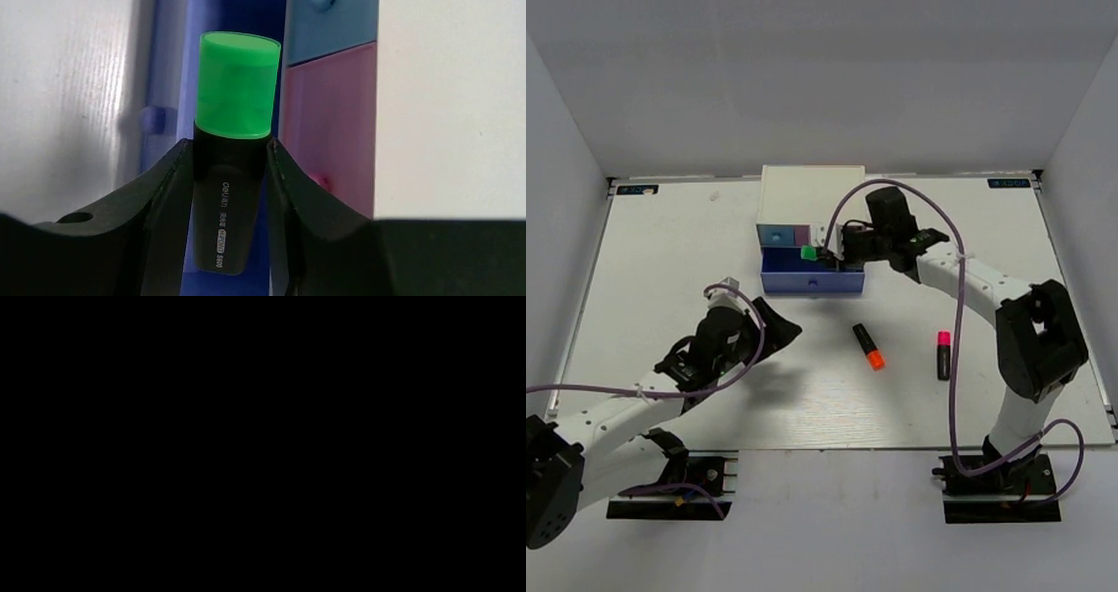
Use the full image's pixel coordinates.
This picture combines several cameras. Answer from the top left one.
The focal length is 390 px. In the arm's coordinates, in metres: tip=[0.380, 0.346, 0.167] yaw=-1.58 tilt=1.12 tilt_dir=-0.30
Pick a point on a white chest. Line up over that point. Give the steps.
White chest: pixel (461, 81)
Spot straight below the gripper: (229, 148)
Offset right in the image ≈ 0.138 m
Offset up in the image ≈ 0.040 m
Image right, in the arm's axes = (cos(yaw), sin(yaw)) = (cos(-1.58), sin(-1.58)) = (-0.009, -1.000)
Image up, in the arm's axes = (-sin(yaw), cos(yaw)) = (1.000, -0.009)
Move = offset right × image right + offset up × image up = 0.138 × (-0.009, -1.000) + 0.040 × (1.000, -0.009) = (0.039, -0.138) m
New position = tip + move = (0.380, 0.346) + (0.039, -0.138) = (0.419, 0.208) m
Distance to move = √(0.039² + (-0.138)²) = 0.143 m
Lined up before moving (within 0.02 m)? 0.143 ≥ 0.02, so no
